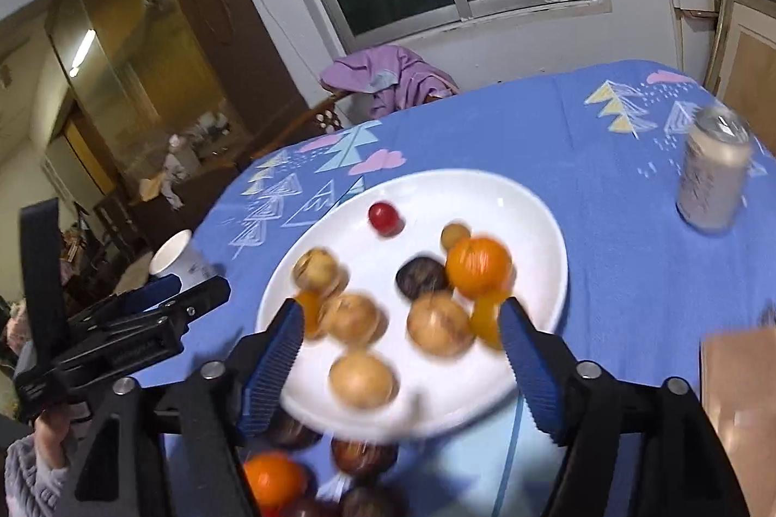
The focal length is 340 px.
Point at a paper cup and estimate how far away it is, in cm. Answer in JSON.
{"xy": [175, 259], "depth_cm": 33.1}
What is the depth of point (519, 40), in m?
1.112
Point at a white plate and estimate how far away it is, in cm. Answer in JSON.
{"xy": [532, 221], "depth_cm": 25.2}
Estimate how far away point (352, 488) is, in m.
0.151
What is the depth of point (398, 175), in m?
0.431
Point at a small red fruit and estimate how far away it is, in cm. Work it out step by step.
Location: (385, 217)
Edges: (373, 203), (395, 235)
Apparent size = √((395 − 373)² + (235 − 203)²) = 39 px
Actual size ≈ 3.8 cm
Distance from the camera = focal length × actual size / apparent size = 340 × 3.8 / 39 = 33.1 cm
